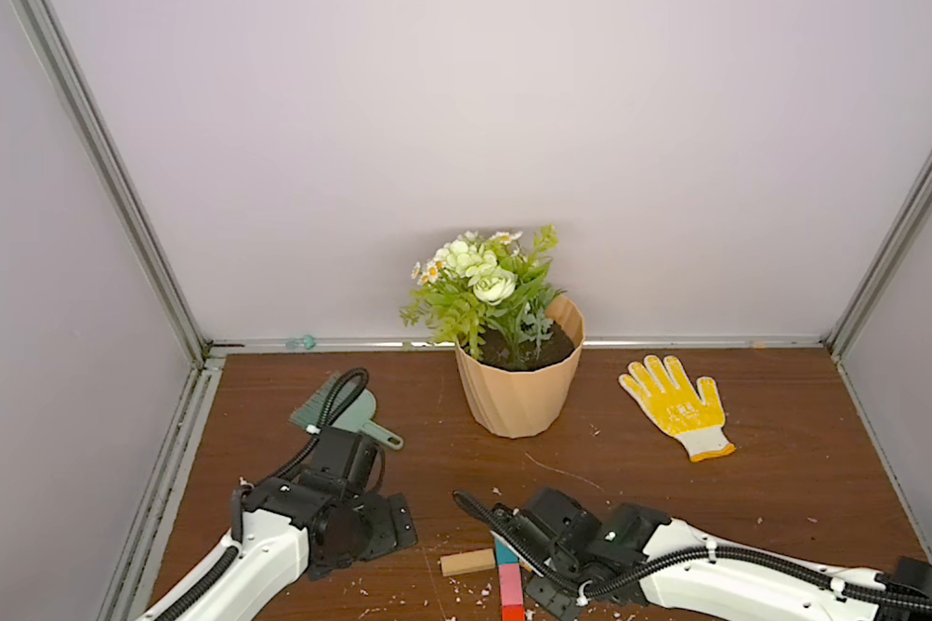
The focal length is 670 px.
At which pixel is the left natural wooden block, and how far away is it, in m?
(450, 563), 0.945 m
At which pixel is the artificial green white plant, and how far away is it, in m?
(501, 304), 0.875 m
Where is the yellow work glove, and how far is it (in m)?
(696, 416), 1.122 m
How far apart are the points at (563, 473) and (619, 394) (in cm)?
19.8
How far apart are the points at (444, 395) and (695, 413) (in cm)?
42.6
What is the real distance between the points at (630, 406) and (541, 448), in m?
0.18
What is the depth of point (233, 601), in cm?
50.9
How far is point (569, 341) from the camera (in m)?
1.07
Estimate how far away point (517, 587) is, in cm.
92.2
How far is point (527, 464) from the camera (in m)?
1.07
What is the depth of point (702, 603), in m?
0.55
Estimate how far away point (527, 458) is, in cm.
107.9
